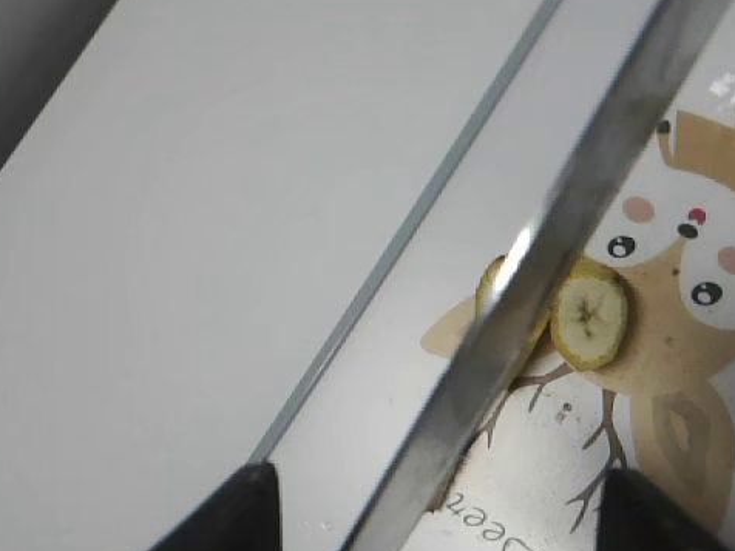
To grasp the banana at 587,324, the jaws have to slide right.
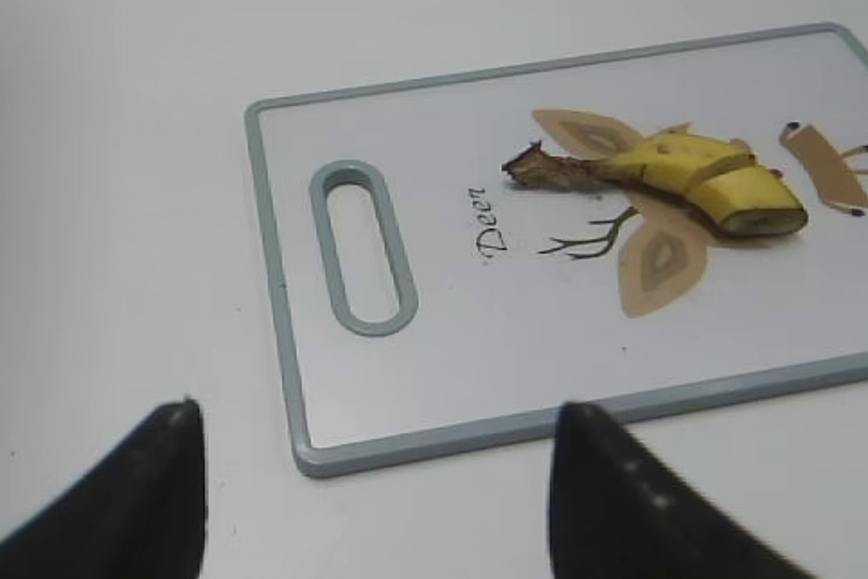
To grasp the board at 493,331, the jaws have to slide right.
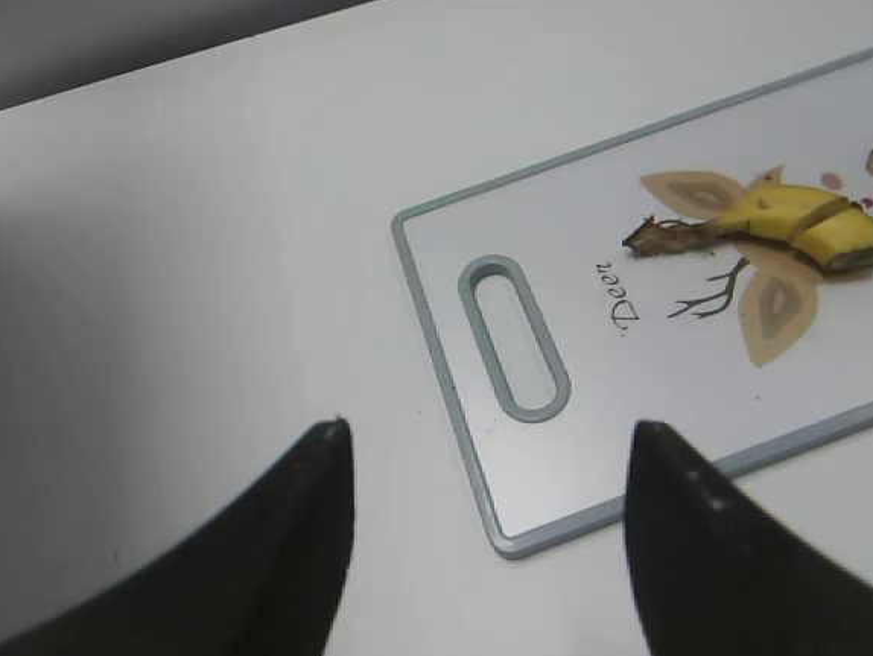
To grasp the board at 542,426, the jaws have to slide right.
